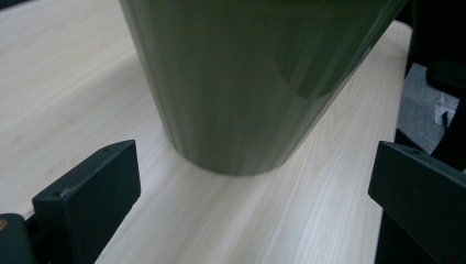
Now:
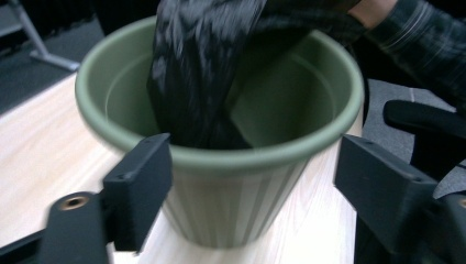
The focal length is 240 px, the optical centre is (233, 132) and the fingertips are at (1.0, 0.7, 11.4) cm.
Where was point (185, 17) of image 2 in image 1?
out of view
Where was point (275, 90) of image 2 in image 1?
out of view
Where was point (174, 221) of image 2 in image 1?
[168, 132]
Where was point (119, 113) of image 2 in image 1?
out of view
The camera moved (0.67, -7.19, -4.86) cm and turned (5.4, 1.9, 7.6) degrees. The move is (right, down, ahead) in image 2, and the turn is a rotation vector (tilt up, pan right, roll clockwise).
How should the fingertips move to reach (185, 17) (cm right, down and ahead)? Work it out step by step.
Same point in image 1: out of view, so can't triangulate
Estimated depth ≈ 19.1 cm
Right of the camera = (x - centre x) * depth / focal length = (185 - 233) * 19.1 / 240 = -3.8 cm
Down from the camera = (y - centre y) * depth / focal length = (17 - 132) * 19.1 / 240 = -9.2 cm
Offset = (right, down, depth) - fingertips = (-3.8, -9.2, 19.1) - (1.0, 0.7, 11.4) = (-4.8, -9.9, 7.7) cm
Between the fingers? no
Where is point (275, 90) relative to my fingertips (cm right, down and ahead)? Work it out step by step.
Same point in image 1: out of view, so can't triangulate
Estimated depth ≈ 28.4 cm
Right of the camera = (x - centre x) * depth / focal length = (275 - 233) * 28.4 / 240 = 5.0 cm
Down from the camera = (y - centre y) * depth / focal length = (90 - 132) * 28.4 / 240 = -5.0 cm
Offset = (right, down, depth) - fingertips = (5.0, -5.0, 28.4) - (1.0, 0.7, 11.4) = (4.0, -5.7, 17.0) cm
Between the fingers? no
